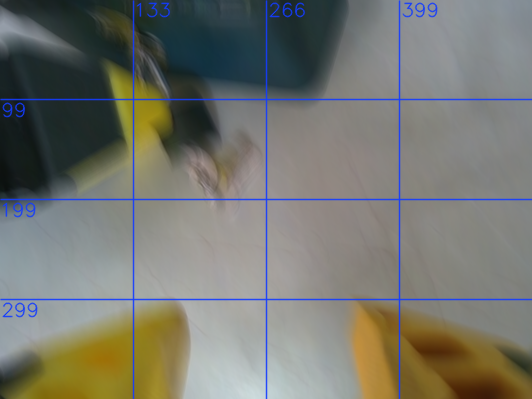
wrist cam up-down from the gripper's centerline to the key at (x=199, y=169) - up 0.4 centimetres
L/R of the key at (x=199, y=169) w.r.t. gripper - left
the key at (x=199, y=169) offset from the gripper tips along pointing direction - 11.4 centimetres
